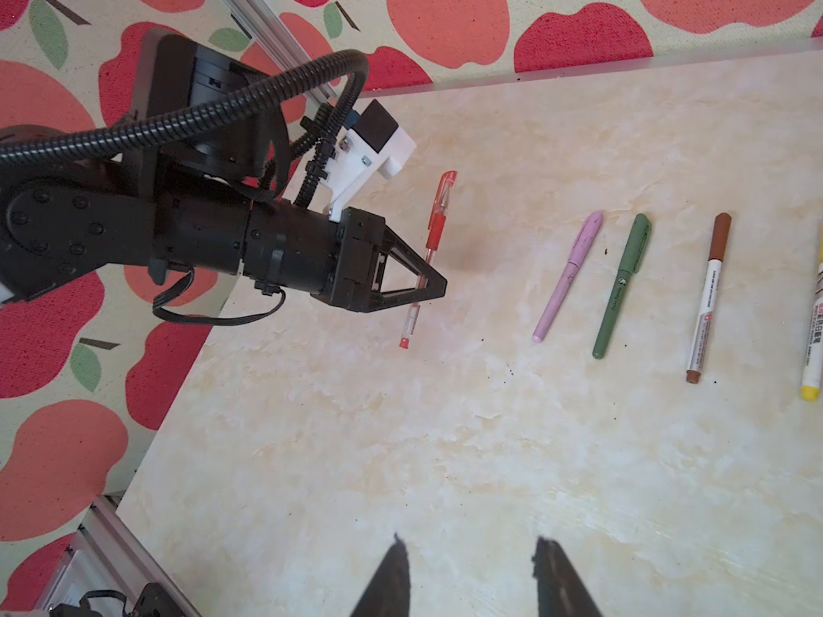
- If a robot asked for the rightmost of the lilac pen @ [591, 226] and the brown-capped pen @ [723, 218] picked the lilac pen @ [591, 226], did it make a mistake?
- yes
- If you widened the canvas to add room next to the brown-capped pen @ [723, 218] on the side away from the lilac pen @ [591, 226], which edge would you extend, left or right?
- right
